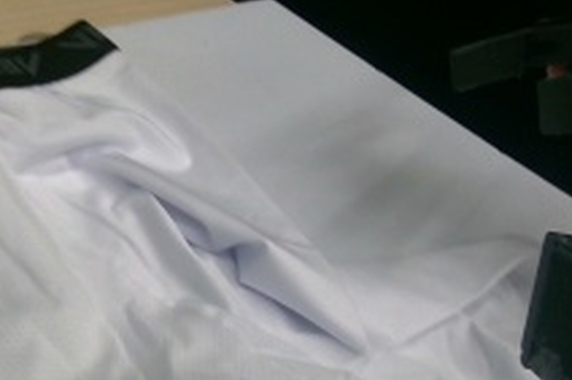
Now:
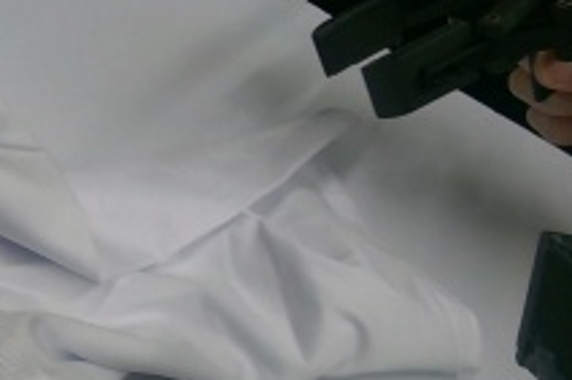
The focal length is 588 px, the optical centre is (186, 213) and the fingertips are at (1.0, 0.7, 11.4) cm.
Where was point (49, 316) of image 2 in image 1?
[351, 374]
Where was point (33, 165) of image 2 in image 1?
[315, 259]
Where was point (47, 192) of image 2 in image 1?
[327, 281]
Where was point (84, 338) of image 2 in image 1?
out of view
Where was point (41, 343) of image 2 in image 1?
out of view
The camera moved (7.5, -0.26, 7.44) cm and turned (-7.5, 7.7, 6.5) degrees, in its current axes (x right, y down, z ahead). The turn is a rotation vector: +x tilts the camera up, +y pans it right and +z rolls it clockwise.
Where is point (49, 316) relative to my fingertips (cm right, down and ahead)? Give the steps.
Match in image 1: (351, 374)
Lens distortion: small
With the camera's turn undone = (351, 374) rotated by (7.5, -7.7, -6.5) degrees = (277, 276)
Parallax in x = 277 - 49 = 228 px
Pixels from centre = 277 - 186 = 91 px
Depth = (focal length * move right - pixels from centre * move ahead) / parallax = (588 * 7.5 - 91 * 7.44) / 228 = (4410 - 677.04) / 228 = 3732.96 / 228 = 16.4 cm
Right of the camera = (x - centre x) * depth / focal length = (49 - 186) * 16.4 / 588 = -3.8 cm
Down from the camera = (y - centre y) * depth / focal length = (316 - 213) * 16.4 / 588 = 2.9 cm
Offset = (right, down, depth) - fingertips = (-3.8, 2.9, 16.4) - (1.0, 0.7, 11.4) = (-4.8, 2.2, 5.0) cm
Between the fingers? no
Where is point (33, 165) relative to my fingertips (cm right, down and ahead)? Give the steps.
Match in image 1: (315, 259)
Lens distortion: small
With the camera's turn undone = (315, 259) rotated by (7.5, -7.7, -6.5) degrees = (234, 172)
Parallax in x = 234 - 33 = 201 px
Pixels from centre = 234 - 186 = 48 px
Depth = (focal length * move right - pixels from centre * move ahead) / parallax = (588 * 7.5 - 48 * 7.44) / 201 = (4410 - 357.12) / 201 = 4052.88 / 201 = 20.2 cm
Right of the camera = (x - centre x) * depth / focal length = (33 - 186) * 20.2 / 588 = -5.3 cm
Down from the camera = (y - centre y) * depth / focal length = (165 - 213) * 20.2 / 588 = -1.6 cm
Offset = (right, down, depth) - fingertips = (-5.3, -1.6, 20.2) - (1.0, 0.7, 11.4) = (-6.3, -2.3, 8.8) cm
Between the fingers? no
